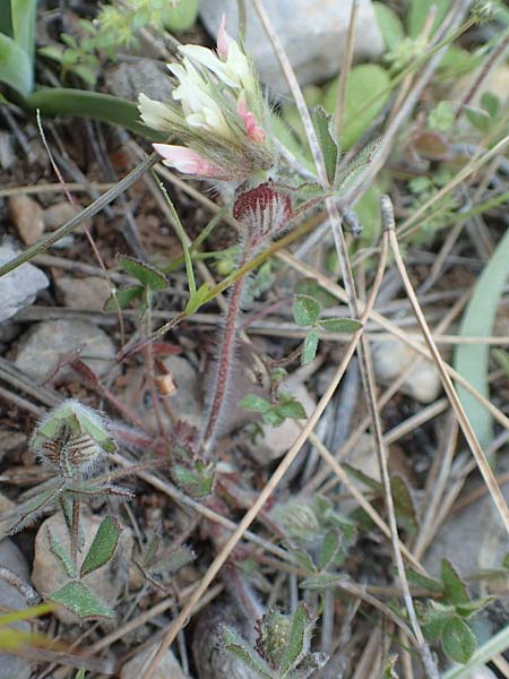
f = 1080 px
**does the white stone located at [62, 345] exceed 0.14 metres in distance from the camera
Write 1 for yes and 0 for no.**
1

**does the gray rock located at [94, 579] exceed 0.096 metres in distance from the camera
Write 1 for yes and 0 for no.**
1

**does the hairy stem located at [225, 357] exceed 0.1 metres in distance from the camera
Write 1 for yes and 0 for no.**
1

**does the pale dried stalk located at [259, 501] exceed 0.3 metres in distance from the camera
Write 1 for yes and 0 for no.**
0

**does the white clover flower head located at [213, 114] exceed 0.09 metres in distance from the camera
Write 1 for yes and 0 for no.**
1

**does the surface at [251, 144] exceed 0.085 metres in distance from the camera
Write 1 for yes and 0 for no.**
1

